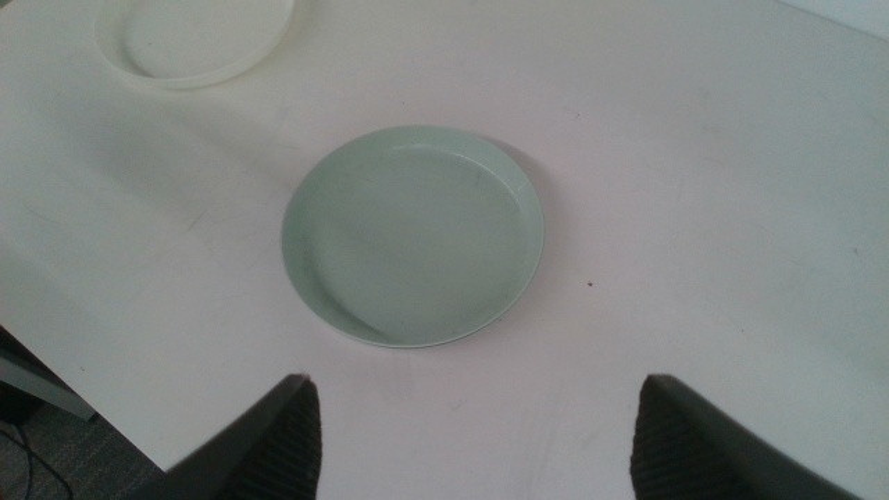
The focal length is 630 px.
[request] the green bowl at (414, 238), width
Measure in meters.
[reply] 0.182 meters
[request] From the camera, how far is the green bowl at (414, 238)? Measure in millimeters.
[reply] 450 millimeters
